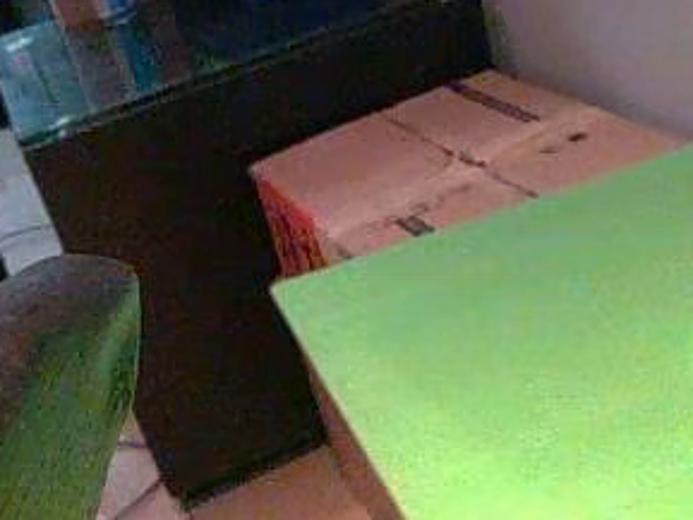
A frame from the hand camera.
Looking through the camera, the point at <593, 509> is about 44 cm away.
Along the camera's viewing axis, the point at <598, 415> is 49 cm out.
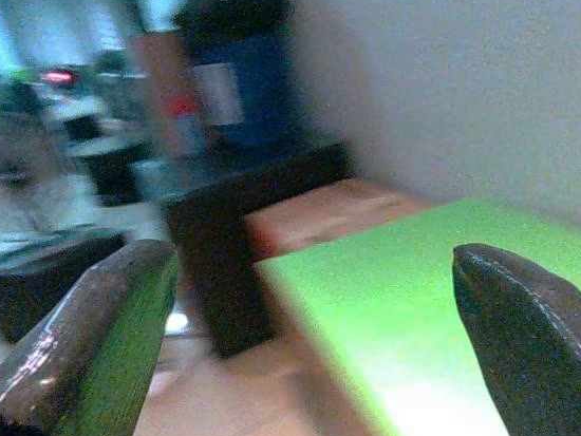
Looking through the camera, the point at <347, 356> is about 47 cm away.
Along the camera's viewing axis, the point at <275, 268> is 68 cm out.
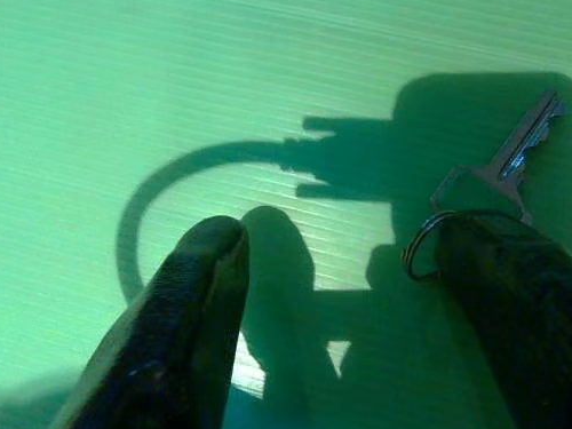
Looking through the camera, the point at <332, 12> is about 12 cm away.
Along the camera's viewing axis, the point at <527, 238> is 8 cm out.
